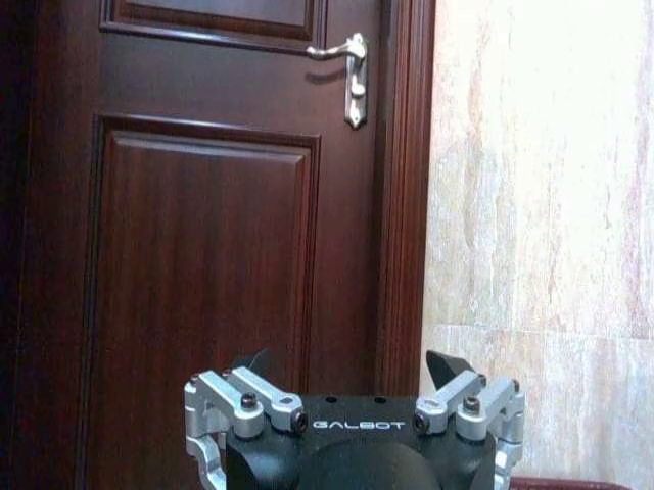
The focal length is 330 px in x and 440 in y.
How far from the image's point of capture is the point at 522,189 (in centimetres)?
62.8

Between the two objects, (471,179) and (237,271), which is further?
(237,271)

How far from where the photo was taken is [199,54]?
2.277ft

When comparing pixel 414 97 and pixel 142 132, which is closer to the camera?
pixel 414 97

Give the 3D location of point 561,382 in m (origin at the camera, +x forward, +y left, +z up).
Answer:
(0.624, -0.433, -0.190)

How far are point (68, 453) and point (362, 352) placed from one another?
611 mm

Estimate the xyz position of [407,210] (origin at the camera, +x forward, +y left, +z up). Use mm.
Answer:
(593, -134, 50)

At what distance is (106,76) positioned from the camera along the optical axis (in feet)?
2.23

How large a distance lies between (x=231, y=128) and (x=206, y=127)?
50 mm

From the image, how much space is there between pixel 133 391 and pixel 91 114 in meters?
0.43

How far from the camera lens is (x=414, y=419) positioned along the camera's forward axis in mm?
125

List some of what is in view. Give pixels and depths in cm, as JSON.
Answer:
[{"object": "dark wooden door", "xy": [204, 255], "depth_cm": 68.9}]

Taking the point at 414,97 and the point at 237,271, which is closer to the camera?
the point at 414,97

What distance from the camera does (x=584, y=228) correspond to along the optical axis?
0.64 m

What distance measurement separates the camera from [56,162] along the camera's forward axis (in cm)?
66.6

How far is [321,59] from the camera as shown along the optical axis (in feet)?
2.25

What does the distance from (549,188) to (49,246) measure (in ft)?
3.22

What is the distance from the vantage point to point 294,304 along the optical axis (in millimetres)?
700
